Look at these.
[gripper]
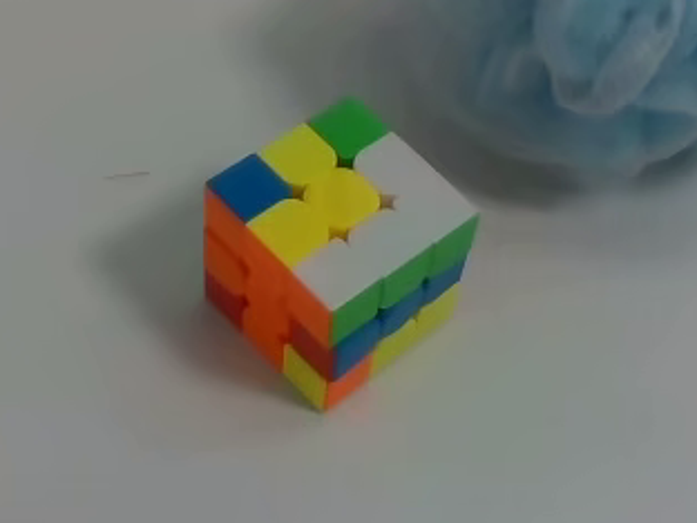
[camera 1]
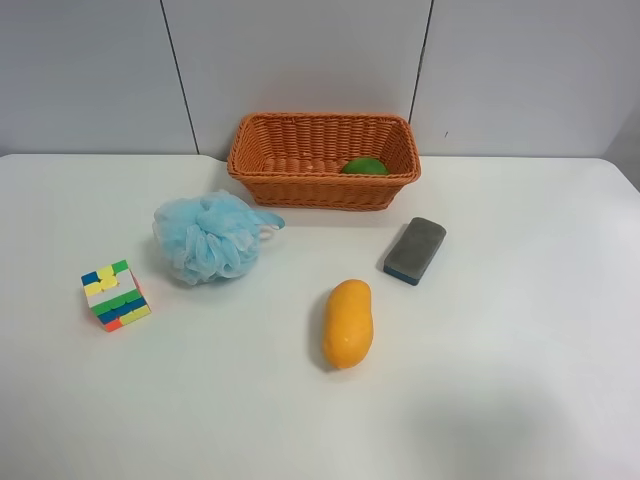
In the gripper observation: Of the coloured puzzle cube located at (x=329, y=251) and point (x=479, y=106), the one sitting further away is point (x=479, y=106).
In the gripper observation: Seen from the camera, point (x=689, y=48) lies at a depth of 30.7cm.
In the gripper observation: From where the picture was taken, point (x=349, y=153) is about 29.7cm away.
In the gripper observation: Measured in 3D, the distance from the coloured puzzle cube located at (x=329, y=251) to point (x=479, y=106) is 7.5cm.
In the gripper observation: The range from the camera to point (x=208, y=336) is 32.8cm.
